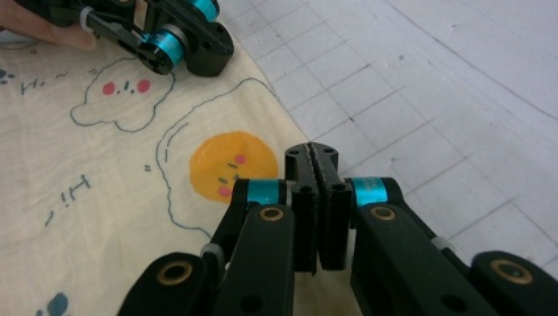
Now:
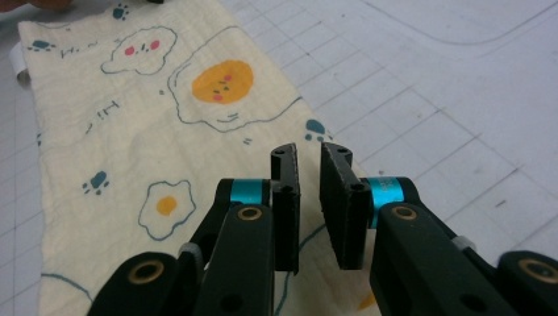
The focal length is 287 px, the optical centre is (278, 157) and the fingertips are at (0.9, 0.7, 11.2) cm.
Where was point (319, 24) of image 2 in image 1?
[366, 68]
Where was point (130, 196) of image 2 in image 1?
out of view
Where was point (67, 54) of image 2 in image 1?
[29, 89]
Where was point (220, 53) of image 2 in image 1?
[231, 115]
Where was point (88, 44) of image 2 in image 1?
[57, 74]
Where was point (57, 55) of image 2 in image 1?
[16, 90]
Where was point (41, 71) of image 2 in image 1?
out of view
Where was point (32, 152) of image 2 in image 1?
out of view
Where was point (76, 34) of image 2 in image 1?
[44, 59]
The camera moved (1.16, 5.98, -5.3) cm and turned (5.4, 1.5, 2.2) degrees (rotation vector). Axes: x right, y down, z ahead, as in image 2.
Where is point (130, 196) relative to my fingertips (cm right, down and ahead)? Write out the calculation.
In image 1: out of view, so can't triangulate
Estimated depth ~ 14.6 cm
Right of the camera = (x - centre x) * depth / focal length = (130 - 278) * 14.6 / 287 = -7.5 cm
Down from the camera = (y - centre y) * depth / focal length = (196 - 157) * 14.6 / 287 = 2.0 cm
From the fingertips = (right, down, depth) - fingertips = (-7.5, 2.0, 14.6) - (0.9, 0.7, 11.2) = (-8.4, 1.3, 3.4) cm
Would the fingertips close on that exact spot? no
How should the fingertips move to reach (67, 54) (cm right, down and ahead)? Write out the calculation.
In image 1: (29, 89)
Lens distortion: small
Without the rotation = (29, 89) rotated by (-5.4, -1.5, -2.2) degrees = (18, 126)
Disparity in y = 126 - 54 = 72 px
Pixels from centre = 126 - 157 = -31 px
Depth = (focal length * move down - pixels from centre * move ahead) / disparity = (287 * 5.98 - (-31) * (-5.3)) / 72 = (1716.26 - 164.3) / 72 = 1551.96 / 72 = 21.6 cm
Right of the camera ~ -16.0 cm
Down from the camera ~ -7.9 cm
From the fingertips = (right, down, depth) - fingertips = (-16.0, -7.9, 21.6) - (0.9, 0.7, 11.2) = (-16.9, -8.6, 10.4) cm
Would the fingertips close on that exact spot? no
